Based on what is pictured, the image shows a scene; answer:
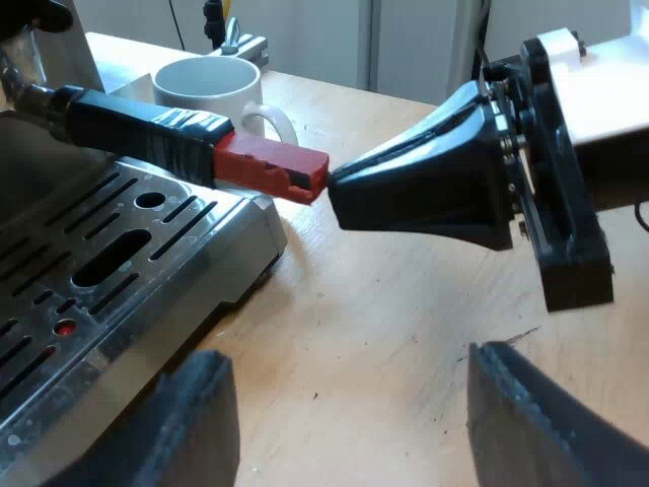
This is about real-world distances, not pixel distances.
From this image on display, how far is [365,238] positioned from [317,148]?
14.7 centimetres

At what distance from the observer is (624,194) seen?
0.215m

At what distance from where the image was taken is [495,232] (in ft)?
0.809

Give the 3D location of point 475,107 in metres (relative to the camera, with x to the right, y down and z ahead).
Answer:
(0.057, -0.061, 0.249)

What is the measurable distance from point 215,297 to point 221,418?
25.9cm

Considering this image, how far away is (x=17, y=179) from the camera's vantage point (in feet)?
1.238

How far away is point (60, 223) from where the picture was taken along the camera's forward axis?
14.92 inches

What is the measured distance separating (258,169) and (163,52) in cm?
57.6

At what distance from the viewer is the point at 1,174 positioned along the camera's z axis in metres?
0.366

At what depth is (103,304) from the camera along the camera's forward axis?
0.325m

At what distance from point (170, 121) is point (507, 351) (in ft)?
0.673

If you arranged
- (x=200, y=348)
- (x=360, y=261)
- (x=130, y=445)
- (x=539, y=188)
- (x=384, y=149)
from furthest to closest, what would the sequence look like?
(x=360, y=261) → (x=200, y=348) → (x=384, y=149) → (x=539, y=188) → (x=130, y=445)

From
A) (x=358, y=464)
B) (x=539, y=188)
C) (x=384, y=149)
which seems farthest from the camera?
(x=358, y=464)

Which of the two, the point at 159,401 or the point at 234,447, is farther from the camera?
the point at 234,447

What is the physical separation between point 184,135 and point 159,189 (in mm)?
154

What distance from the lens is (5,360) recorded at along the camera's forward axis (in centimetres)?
29.6

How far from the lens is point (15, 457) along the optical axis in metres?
0.258

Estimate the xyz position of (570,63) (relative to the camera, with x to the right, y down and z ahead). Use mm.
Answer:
(84, -69, 219)

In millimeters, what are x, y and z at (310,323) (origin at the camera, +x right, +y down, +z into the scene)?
(-14, 41, 394)

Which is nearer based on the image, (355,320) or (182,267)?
(182,267)

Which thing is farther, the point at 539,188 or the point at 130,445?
the point at 539,188

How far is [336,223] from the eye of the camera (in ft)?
1.575

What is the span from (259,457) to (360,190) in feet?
0.505
